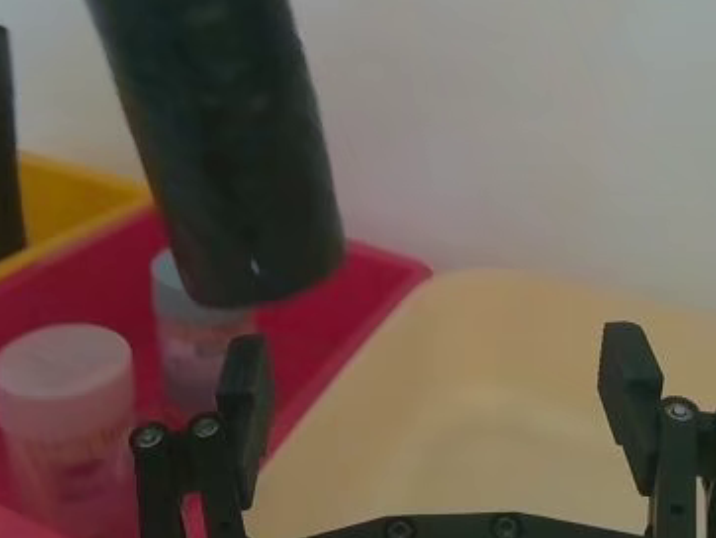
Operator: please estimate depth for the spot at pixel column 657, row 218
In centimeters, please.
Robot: 40.2 cm
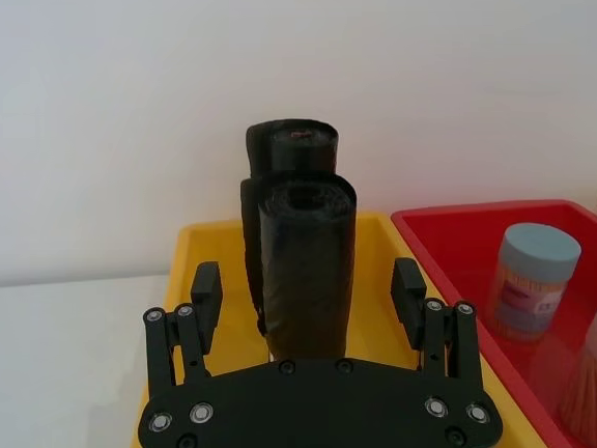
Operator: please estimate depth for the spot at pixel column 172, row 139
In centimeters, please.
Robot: 33.3 cm
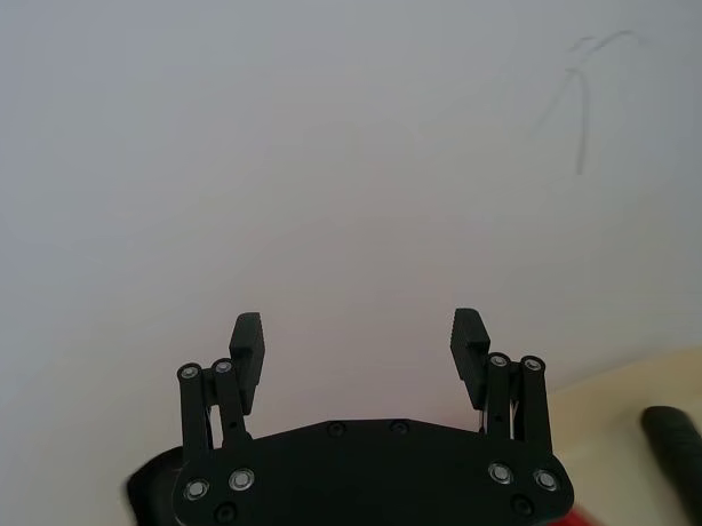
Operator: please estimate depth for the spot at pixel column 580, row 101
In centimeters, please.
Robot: 43.9 cm
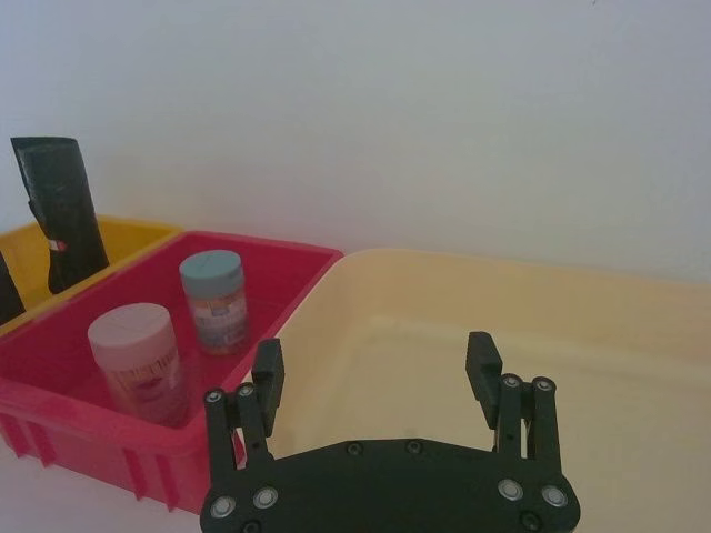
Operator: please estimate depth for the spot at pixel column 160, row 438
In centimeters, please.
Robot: 21.8 cm
